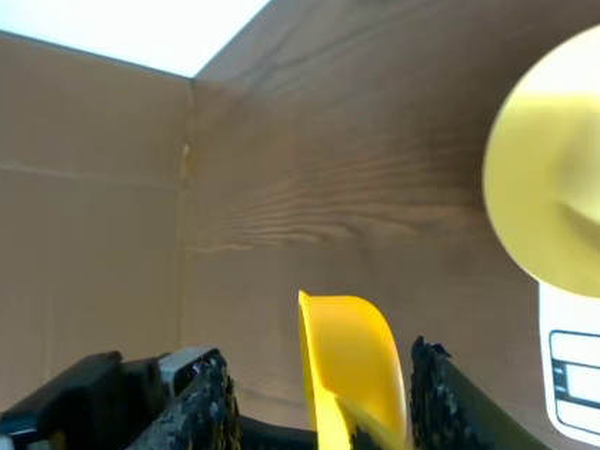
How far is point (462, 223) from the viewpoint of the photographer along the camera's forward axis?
1.153 ft

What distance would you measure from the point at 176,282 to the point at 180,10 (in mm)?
465

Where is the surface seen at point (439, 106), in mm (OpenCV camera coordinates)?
(115, -97, 379)

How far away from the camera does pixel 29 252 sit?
2.477 ft

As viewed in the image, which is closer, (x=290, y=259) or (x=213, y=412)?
(x=213, y=412)

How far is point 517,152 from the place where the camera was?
242 mm

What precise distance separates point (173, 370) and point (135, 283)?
656 mm

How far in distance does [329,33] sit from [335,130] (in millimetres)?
119

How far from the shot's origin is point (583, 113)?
0.23 meters

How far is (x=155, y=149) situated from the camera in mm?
874

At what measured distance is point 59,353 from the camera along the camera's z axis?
2.510 ft

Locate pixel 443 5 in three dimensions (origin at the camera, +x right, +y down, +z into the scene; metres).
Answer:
(0.120, -0.183, 0.384)

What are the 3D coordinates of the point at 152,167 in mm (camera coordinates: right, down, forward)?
(-274, -106, 867)

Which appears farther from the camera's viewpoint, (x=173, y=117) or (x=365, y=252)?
(x=173, y=117)

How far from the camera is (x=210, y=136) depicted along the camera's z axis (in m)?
0.81

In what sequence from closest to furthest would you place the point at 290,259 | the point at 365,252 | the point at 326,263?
the point at 365,252, the point at 326,263, the point at 290,259

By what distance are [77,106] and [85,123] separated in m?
0.03

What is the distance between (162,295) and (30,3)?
20.00 inches

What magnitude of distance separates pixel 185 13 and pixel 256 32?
116 millimetres

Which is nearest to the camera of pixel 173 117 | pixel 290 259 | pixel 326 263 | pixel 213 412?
pixel 213 412

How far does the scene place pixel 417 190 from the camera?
1.289ft

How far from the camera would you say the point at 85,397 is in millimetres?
154

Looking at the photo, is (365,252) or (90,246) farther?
(90,246)
